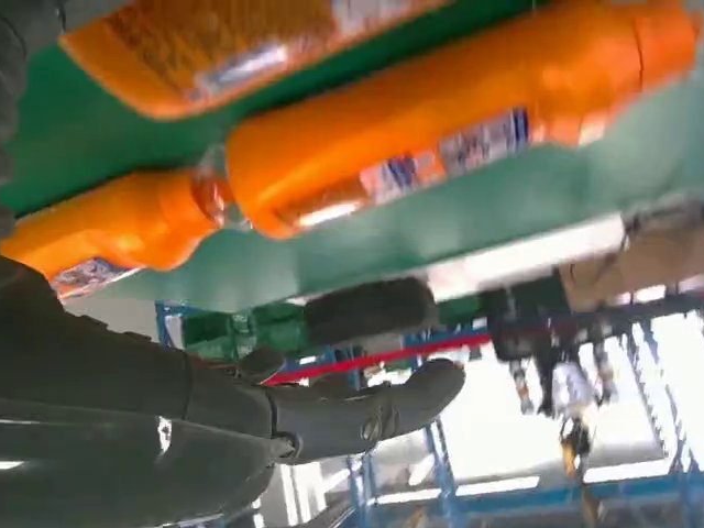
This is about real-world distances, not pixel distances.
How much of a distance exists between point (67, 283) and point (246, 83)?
26.9 cm

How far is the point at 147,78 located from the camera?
0.161 metres

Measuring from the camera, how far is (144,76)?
16.0 centimetres

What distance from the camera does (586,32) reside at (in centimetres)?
24.6

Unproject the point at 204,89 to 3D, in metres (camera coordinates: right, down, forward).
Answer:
(-0.054, -0.063, 0.171)

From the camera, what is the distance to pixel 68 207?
1.088ft

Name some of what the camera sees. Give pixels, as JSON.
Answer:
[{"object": "bottle", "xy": [444, 132]}]

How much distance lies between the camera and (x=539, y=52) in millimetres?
249

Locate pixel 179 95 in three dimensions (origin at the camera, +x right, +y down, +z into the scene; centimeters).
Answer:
(-6.3, -6.2, 17.1)

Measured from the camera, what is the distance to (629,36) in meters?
0.247

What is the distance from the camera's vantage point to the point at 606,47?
0.247 meters

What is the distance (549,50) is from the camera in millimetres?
248
